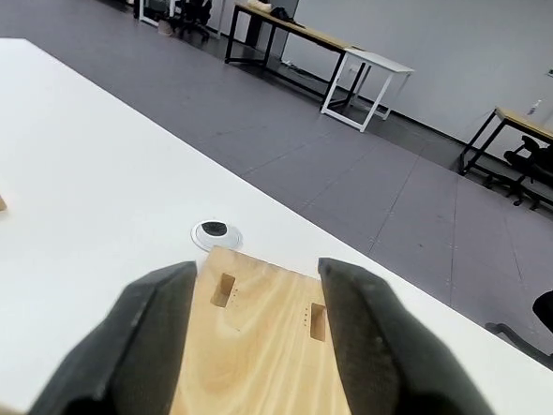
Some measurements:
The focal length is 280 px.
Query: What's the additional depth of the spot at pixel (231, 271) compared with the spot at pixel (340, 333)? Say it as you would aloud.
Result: Fifteen centimetres
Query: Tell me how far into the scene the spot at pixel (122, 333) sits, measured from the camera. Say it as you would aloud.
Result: Six centimetres
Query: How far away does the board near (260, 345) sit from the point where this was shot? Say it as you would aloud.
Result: Eighteen centimetres
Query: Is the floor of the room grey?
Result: Yes, the floor is grey.
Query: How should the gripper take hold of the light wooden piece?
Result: It should close its fingers gently on opposite edges of the piece and keep it level while lifting.
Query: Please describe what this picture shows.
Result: A gripper with two dark fingers is positioned over a light wooden piece with slots on a white table, with several desks standing on a grey floor in the background.
